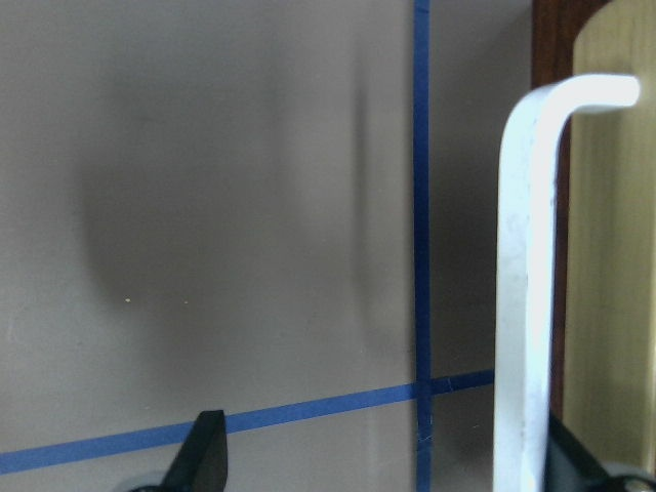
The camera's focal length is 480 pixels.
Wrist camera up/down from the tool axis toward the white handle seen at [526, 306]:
Up
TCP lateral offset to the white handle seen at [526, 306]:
Right by 1.5 in
